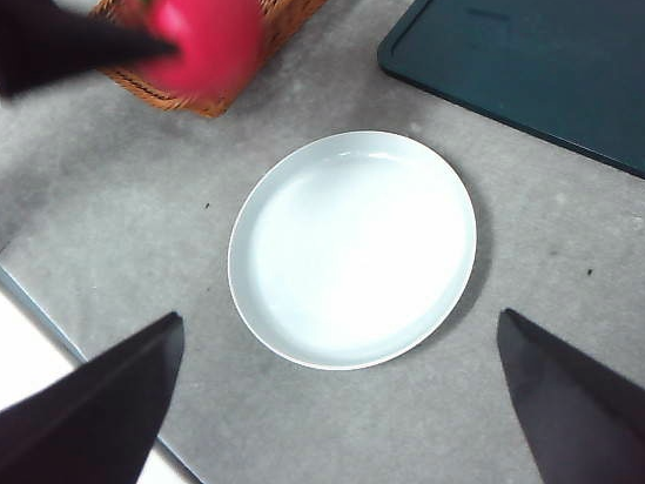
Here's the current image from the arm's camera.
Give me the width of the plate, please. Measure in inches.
7.3
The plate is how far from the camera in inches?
15.5
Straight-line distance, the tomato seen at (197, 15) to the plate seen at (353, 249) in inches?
8.0
